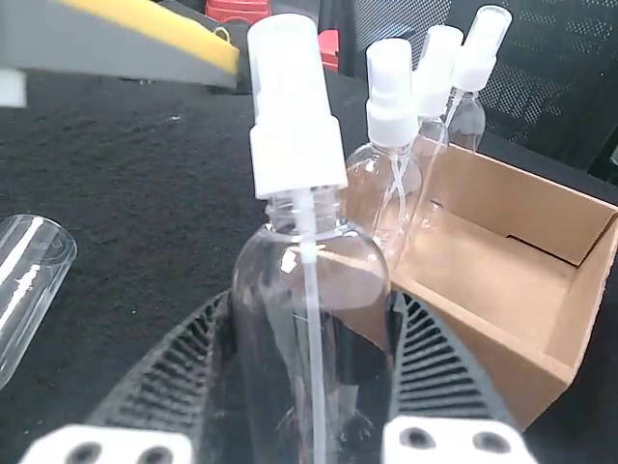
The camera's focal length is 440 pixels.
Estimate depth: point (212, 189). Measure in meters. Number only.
0.325
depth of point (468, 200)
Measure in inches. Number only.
12.1
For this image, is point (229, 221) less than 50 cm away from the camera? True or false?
true
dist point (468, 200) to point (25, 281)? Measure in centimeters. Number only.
27.3
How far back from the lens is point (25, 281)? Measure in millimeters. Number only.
216
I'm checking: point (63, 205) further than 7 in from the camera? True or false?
true
